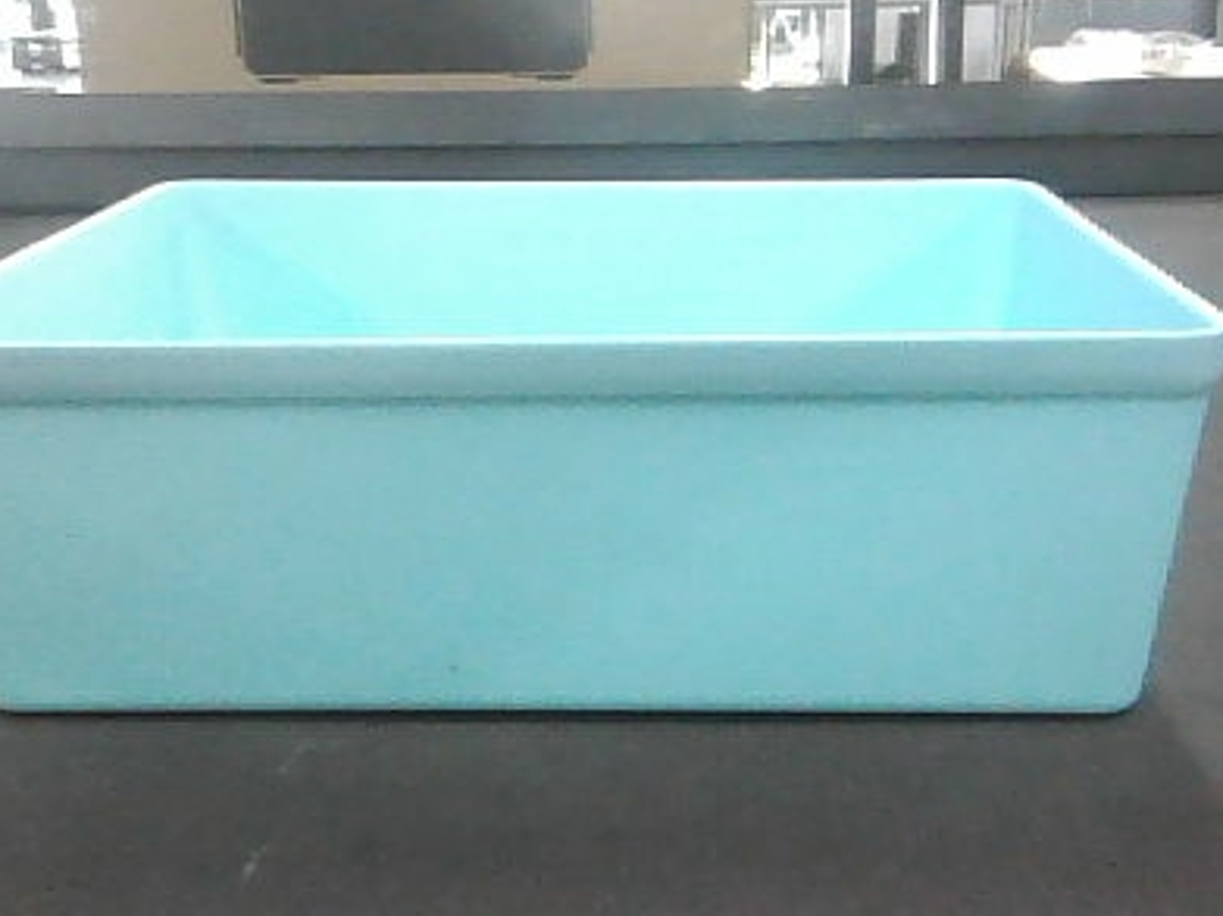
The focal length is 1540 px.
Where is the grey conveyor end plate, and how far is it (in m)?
(1133, 142), 1.072 m
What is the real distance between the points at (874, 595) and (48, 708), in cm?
21.3
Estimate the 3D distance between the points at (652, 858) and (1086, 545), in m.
0.128
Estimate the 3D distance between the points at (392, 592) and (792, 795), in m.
0.110
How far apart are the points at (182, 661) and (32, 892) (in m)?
0.077
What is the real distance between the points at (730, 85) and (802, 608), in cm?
80.4
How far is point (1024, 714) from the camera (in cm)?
38.8
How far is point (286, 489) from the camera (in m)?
0.368
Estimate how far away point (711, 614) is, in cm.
38.2
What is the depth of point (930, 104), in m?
1.068
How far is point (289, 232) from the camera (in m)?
0.573
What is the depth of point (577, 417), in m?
0.361
